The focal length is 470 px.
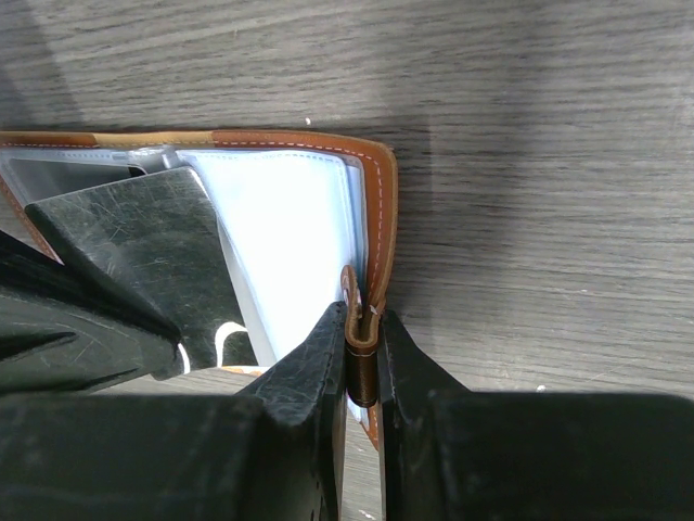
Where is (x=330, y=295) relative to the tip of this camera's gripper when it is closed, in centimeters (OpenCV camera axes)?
(-1.0, -0.6, 0.1)

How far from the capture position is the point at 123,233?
0.505 ft

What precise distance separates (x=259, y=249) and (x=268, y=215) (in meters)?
0.015

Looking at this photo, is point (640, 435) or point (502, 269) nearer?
point (640, 435)

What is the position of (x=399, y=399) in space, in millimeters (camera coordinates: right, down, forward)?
(8, 22, 74)

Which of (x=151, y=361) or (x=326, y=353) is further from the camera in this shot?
(x=151, y=361)

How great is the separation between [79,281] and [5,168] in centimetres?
4.7

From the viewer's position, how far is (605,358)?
131 millimetres

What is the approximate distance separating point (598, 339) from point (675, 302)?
0.073ft

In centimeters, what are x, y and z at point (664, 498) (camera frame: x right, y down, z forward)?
(2.1, 1.6, 2.9)

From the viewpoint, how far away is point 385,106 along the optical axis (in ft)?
0.376

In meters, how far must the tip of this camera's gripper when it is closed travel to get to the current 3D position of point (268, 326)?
0.042

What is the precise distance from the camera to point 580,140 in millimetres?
102

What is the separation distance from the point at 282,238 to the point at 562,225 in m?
0.079

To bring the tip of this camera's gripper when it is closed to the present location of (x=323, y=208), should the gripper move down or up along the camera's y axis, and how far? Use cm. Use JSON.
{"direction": "up", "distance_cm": 3.2}

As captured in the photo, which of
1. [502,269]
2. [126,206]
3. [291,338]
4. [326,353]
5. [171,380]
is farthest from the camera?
[171,380]

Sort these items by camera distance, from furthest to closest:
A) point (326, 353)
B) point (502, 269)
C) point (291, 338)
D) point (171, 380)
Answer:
1. point (171, 380)
2. point (291, 338)
3. point (502, 269)
4. point (326, 353)

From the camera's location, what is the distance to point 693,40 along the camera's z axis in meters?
0.085

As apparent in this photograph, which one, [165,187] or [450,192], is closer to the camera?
[450,192]

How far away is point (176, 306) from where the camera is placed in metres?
0.173

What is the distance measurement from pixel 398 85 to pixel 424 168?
0.022 meters

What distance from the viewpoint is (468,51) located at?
0.100 meters

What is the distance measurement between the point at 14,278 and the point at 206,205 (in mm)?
60

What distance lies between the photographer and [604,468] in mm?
31

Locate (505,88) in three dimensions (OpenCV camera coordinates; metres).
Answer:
(0.035, -0.038, 0.102)

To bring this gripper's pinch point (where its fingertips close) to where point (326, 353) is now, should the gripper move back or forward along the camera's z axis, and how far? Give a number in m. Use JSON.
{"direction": "back", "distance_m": 0.048}

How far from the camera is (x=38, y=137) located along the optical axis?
16.0 cm
